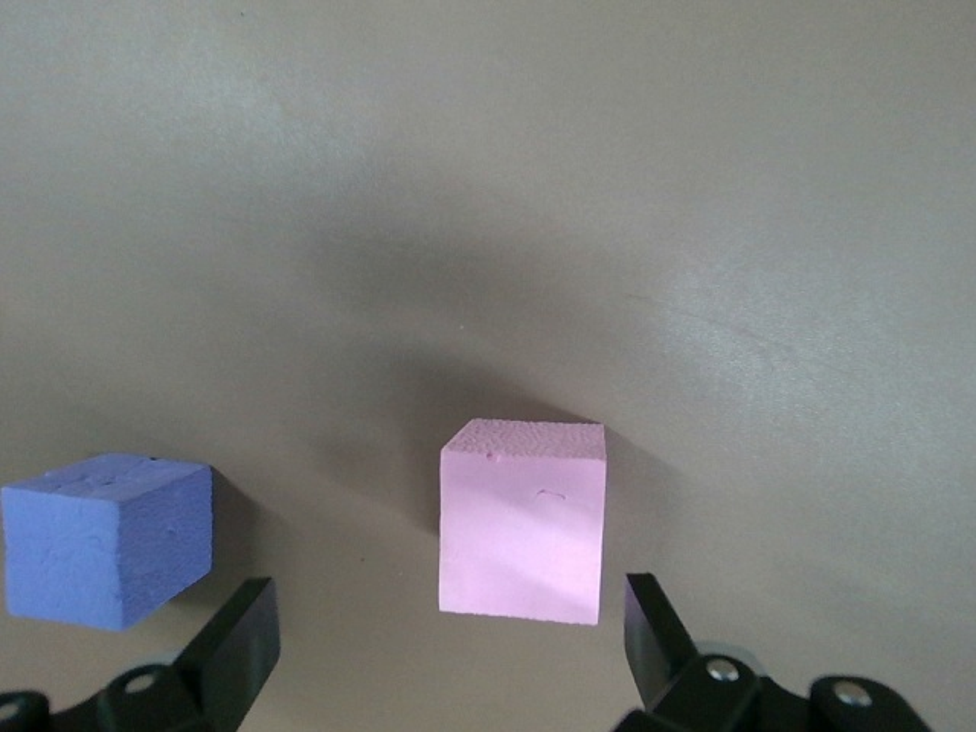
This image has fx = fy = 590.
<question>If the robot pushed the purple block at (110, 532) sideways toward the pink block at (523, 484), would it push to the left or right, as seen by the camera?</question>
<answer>right</answer>
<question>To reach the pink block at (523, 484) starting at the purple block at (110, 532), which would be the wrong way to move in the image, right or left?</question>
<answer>left</answer>
